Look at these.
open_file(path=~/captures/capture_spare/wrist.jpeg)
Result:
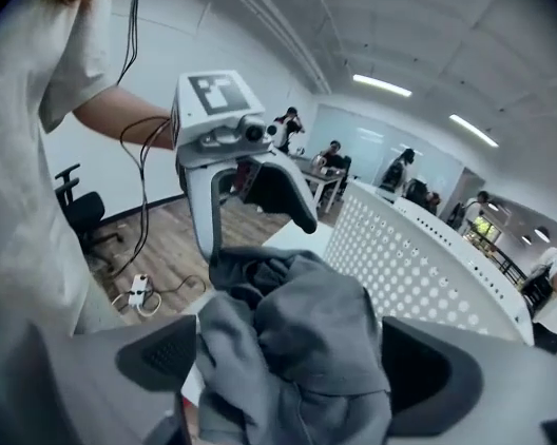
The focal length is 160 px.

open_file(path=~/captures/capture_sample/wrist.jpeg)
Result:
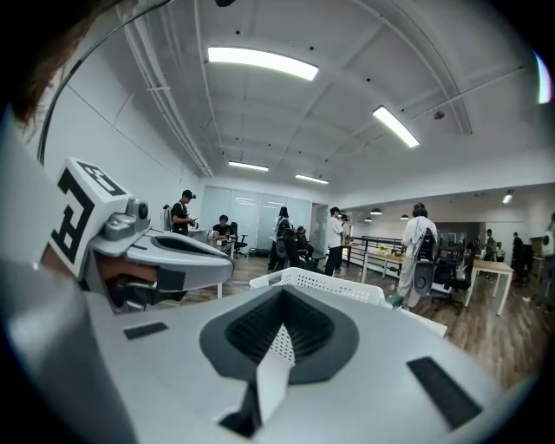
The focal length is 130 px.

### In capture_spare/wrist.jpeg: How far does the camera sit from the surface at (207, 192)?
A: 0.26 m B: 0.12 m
B

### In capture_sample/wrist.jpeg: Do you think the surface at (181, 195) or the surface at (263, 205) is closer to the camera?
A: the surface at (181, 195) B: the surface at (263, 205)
A

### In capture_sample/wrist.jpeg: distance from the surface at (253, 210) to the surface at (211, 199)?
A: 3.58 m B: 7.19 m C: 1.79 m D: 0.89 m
C

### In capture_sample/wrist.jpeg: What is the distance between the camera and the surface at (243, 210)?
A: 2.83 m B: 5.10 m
B

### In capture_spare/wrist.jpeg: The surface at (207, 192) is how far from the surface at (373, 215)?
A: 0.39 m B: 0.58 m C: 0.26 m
C

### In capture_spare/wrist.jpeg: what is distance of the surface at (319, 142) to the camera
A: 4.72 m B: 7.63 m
A

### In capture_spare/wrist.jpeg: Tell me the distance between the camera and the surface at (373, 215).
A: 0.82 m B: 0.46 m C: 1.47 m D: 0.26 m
D

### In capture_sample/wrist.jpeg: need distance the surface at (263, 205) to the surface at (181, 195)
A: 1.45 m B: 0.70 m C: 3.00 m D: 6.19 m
C

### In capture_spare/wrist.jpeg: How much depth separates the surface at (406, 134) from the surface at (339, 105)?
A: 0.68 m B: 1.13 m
A

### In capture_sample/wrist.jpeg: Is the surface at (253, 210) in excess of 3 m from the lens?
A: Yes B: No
A

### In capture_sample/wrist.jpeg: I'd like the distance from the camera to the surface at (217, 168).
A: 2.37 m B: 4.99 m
B

